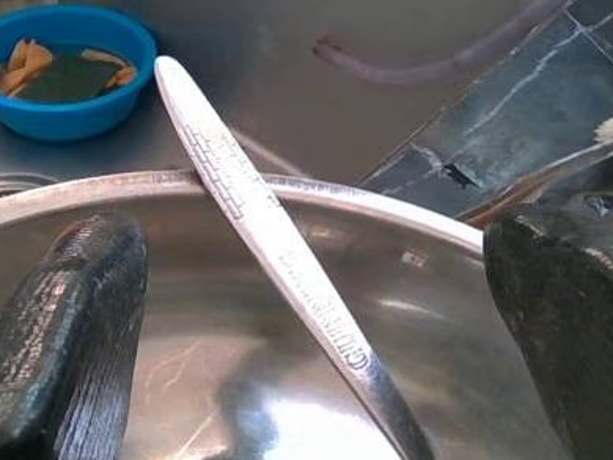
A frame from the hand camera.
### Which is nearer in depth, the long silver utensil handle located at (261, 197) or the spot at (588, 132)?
the long silver utensil handle located at (261, 197)

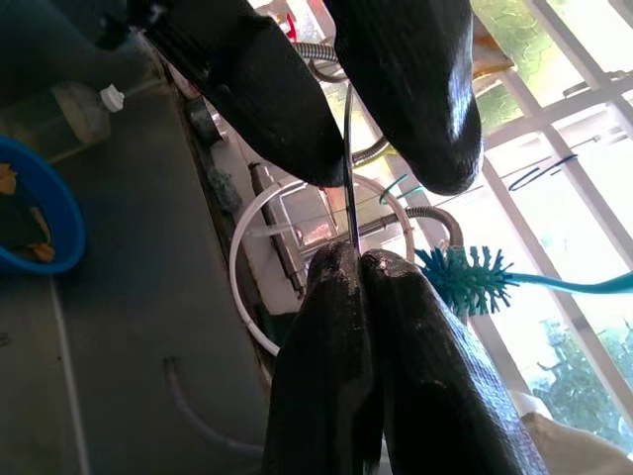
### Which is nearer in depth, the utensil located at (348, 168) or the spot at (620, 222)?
the utensil located at (348, 168)

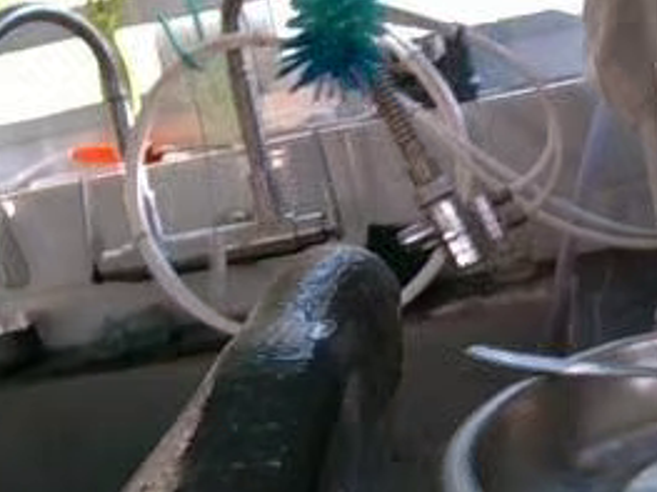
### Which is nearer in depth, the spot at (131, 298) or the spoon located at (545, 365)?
the spoon located at (545, 365)

